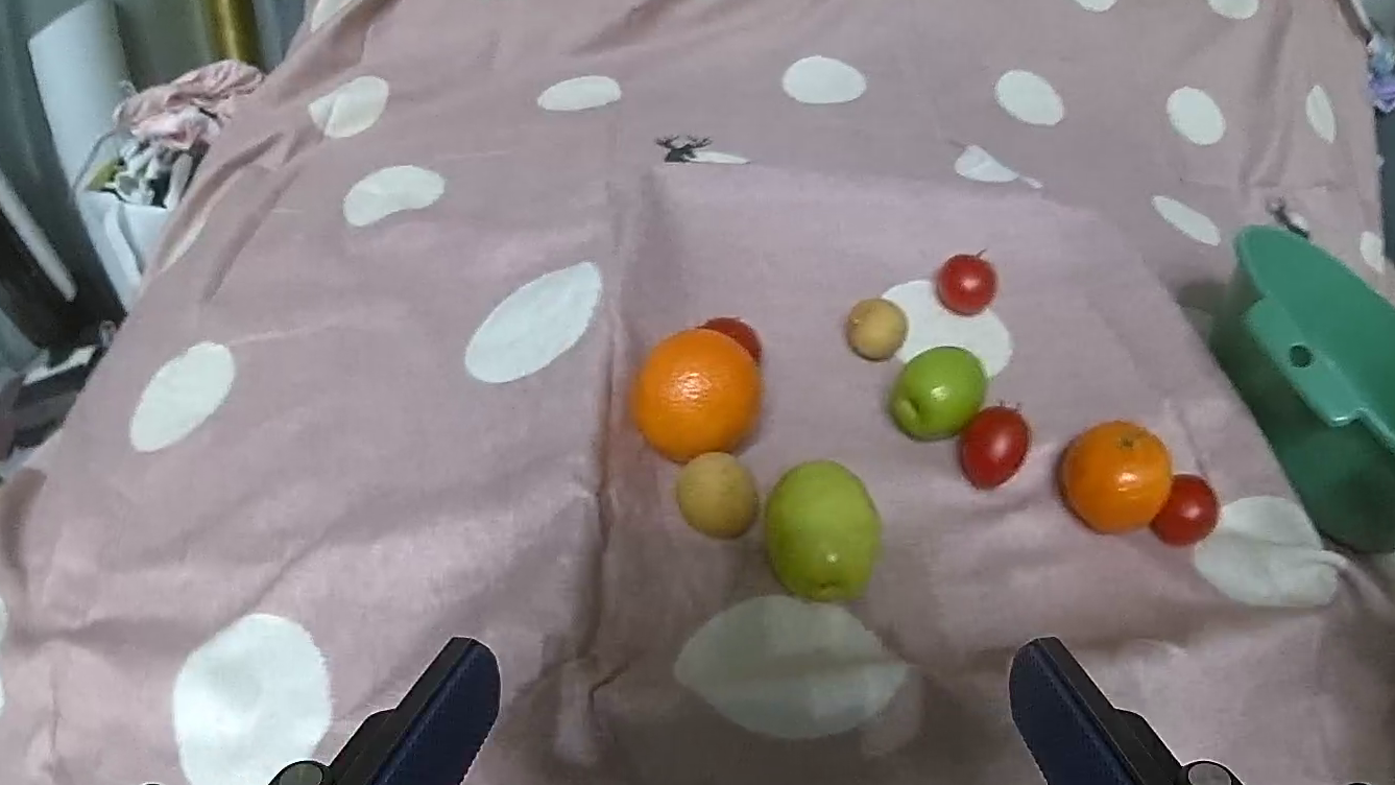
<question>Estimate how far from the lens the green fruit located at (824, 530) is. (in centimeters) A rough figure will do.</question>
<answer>Approximately 19 cm</answer>
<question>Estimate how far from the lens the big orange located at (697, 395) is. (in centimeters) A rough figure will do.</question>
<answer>Approximately 21 cm</answer>
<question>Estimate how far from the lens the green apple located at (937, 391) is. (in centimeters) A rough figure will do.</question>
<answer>Approximately 23 cm</answer>
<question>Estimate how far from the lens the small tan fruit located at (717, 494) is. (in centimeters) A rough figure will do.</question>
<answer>Approximately 21 cm</answer>
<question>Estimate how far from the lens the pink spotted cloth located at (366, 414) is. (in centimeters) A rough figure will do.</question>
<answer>Approximately 23 cm</answer>
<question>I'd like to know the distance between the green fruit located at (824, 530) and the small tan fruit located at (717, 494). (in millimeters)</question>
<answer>Approximately 40 mm</answer>
